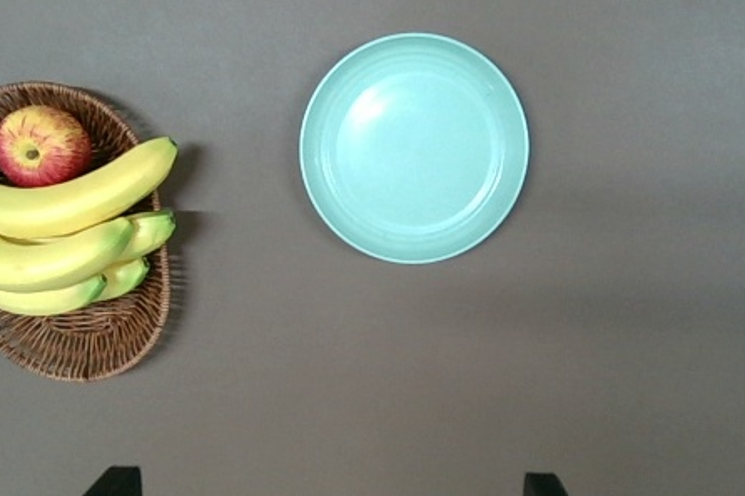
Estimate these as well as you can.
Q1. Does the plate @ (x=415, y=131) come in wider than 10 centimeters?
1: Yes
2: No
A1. 1

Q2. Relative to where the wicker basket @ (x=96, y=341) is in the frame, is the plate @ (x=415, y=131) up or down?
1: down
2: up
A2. 2

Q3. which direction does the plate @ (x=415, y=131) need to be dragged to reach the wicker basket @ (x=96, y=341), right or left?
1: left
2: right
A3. 1

